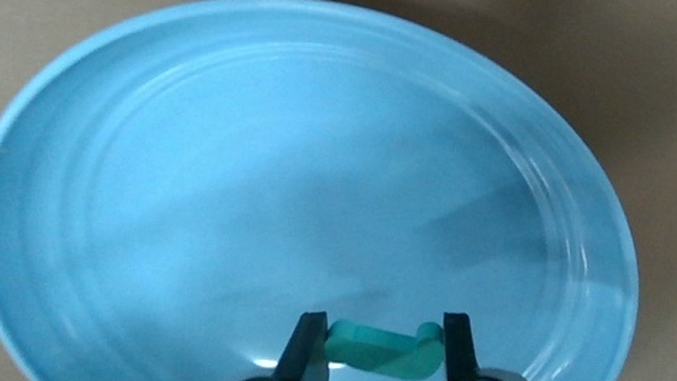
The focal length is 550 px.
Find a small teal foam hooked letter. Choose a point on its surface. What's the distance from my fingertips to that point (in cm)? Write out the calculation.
Where the fingertips would meet: at (383, 343), depth ≈ 16.4 cm
Small teal foam hooked letter: at (385, 350), depth ≈ 14.9 cm
Ahead = object depth - fingertip depth = 14.9 - 16.4 = -1.5 cm
Right of the fingertips ≈ 0.2 cm
Down from the fingertips ≈ -0.4 cm
Total distance = √(ahead² + right² + down²) = √((-1.5)² + 0.2² + (-0.4)²) = 1.6 cm
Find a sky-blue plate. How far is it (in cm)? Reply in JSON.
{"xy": [241, 199], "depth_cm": 17.2}
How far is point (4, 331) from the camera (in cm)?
16.8
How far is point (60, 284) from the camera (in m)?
0.177
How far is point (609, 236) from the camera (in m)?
0.157
